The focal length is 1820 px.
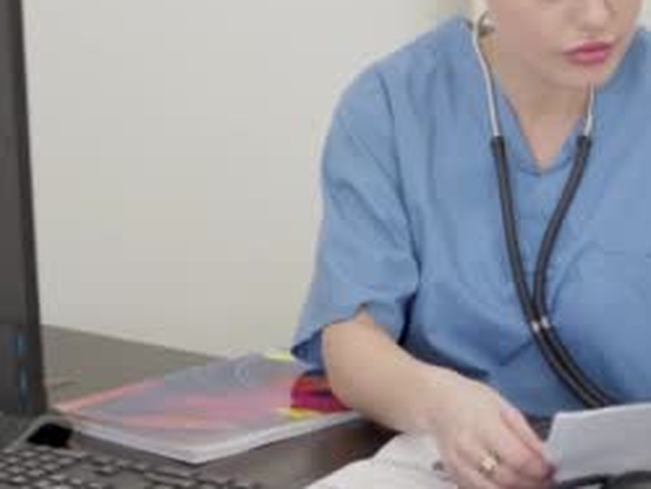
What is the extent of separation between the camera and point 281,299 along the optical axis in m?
2.63

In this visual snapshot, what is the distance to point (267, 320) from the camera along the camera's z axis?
262 centimetres

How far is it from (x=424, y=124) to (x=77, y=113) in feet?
2.26

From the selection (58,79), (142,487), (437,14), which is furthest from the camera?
(437,14)

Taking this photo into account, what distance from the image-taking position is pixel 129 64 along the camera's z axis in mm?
2320

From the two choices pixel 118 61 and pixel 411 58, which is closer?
pixel 411 58

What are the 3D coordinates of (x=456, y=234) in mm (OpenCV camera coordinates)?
(120, -10, 1669)

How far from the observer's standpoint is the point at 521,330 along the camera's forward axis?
64.2 inches

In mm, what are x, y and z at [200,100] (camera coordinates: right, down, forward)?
(-168, -193, 2447)

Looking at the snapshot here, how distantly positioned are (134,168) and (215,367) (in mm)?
642

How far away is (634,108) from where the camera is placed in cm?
166

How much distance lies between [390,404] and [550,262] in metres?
0.21

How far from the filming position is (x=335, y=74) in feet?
8.70

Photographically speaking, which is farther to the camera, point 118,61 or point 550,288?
point 118,61

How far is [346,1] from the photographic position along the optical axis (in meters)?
2.65

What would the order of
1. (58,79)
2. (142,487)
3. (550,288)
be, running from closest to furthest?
(142,487)
(550,288)
(58,79)

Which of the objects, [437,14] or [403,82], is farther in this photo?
[437,14]

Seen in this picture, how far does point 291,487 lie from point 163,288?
3.46ft

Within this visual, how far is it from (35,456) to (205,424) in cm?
17

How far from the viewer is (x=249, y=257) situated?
258 centimetres

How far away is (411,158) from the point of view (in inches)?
66.5

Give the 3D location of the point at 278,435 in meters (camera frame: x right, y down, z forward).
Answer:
(-0.04, 0.16, 1.55)

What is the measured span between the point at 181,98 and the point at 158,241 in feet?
0.63
